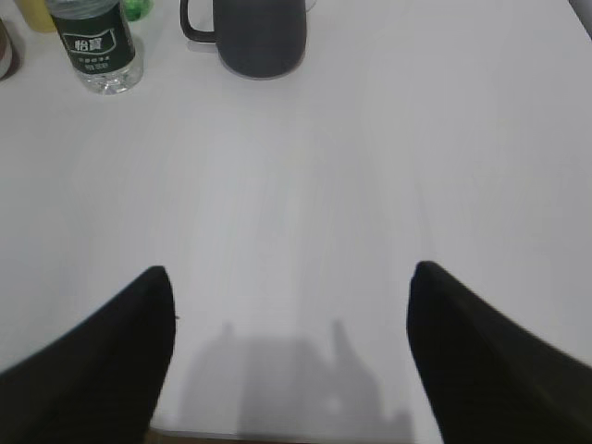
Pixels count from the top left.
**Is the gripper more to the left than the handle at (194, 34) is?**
No.

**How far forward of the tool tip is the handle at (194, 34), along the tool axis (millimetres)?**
373 mm.

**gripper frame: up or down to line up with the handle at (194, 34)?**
Up.

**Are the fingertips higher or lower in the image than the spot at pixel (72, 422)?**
Higher.

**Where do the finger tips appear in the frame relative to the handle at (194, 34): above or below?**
Below.

